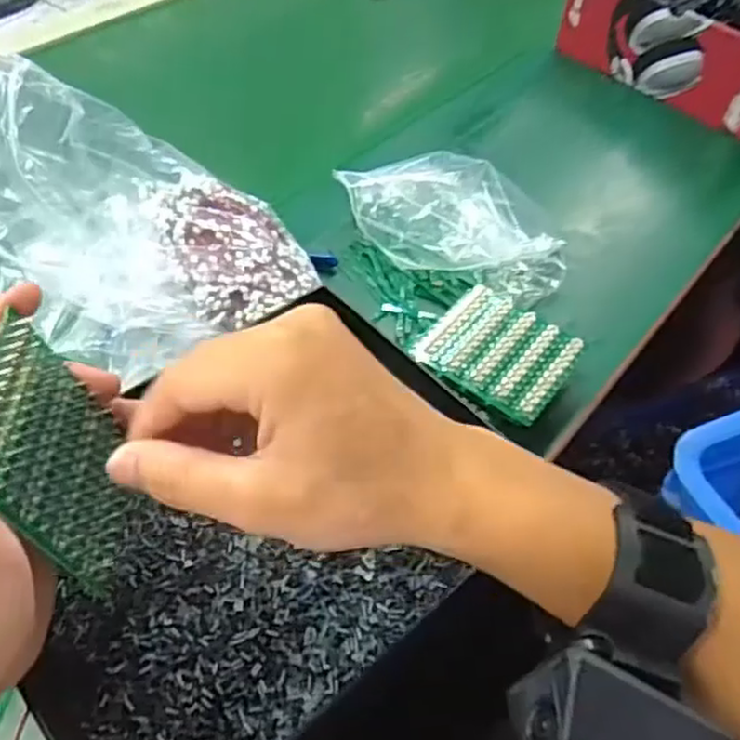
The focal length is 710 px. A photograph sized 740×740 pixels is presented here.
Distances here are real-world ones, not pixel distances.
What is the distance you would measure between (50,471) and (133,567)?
106mm

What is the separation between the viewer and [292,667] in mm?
324

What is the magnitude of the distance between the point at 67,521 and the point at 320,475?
0.11 meters

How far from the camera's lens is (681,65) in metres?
0.73

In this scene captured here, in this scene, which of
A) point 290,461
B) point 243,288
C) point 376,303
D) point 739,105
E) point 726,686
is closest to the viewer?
point 290,461

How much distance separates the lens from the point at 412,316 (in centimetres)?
51.7

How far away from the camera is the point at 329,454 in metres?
0.22

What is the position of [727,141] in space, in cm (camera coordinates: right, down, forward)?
(37.0, -23.6, 73.4)

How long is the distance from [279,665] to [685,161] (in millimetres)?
678

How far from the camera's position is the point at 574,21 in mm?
792

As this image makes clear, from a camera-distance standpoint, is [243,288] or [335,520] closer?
[335,520]

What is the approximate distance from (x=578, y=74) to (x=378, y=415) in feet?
2.36

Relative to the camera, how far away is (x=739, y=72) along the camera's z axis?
0.69 metres

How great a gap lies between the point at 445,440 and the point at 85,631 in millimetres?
215

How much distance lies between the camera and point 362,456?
0.725ft

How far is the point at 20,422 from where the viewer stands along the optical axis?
10.11 inches

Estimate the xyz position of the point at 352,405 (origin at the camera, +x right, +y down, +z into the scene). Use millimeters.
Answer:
(-5, 11, 219)

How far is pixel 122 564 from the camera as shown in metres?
0.35

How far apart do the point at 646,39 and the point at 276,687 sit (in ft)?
2.38

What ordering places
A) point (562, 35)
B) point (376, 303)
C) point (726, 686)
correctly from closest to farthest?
point (726, 686) → point (376, 303) → point (562, 35)

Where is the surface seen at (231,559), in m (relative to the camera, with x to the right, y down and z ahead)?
(-0.068, 0.093, 0.349)

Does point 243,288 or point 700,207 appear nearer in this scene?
point 243,288

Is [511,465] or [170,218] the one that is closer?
[511,465]
